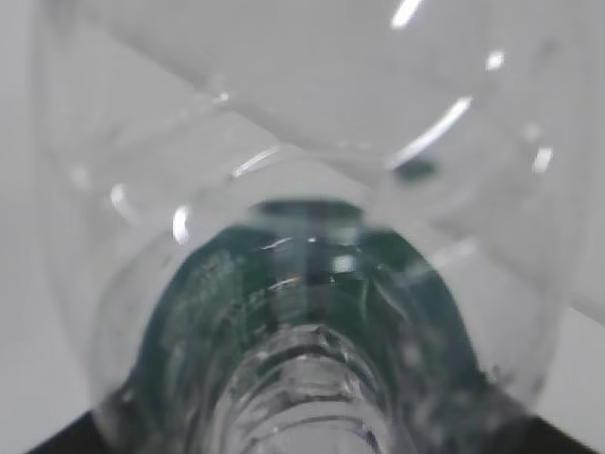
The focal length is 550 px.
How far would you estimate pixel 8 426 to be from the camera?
0.307m

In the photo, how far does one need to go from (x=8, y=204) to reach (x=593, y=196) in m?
0.426

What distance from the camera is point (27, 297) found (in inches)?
13.86

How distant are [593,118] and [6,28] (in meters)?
0.479

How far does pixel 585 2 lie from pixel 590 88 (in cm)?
5.7

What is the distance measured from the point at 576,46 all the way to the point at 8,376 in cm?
40.3

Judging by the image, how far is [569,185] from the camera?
0.411 metres

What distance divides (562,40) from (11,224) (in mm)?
386

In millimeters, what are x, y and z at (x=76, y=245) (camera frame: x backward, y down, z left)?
(-371, 12, 150)

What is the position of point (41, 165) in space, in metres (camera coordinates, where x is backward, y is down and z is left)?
(-0.406, -0.045, 0.190)

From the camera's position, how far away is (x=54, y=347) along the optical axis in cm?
33.9

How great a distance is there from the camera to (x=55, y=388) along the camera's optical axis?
325mm

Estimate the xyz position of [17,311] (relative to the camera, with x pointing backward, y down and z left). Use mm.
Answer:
(-345, 52, 175)

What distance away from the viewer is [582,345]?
0.467 meters

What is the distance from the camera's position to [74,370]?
0.334 m

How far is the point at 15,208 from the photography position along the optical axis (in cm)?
38.6

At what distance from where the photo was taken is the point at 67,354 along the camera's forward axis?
338mm

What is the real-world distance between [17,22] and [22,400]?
344 millimetres
